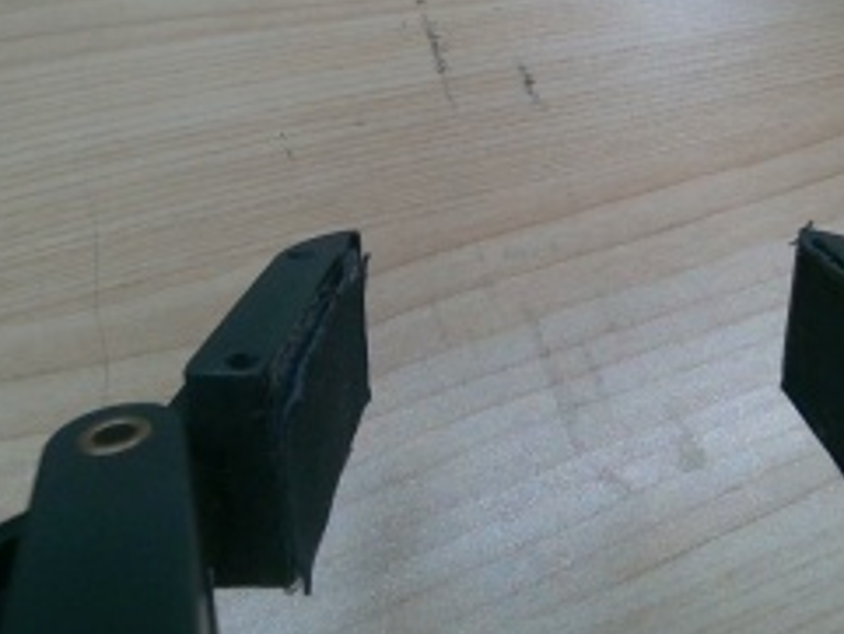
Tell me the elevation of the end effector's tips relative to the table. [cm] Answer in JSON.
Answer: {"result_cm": 5.0}
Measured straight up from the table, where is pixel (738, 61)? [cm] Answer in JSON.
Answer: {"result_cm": 0.0}
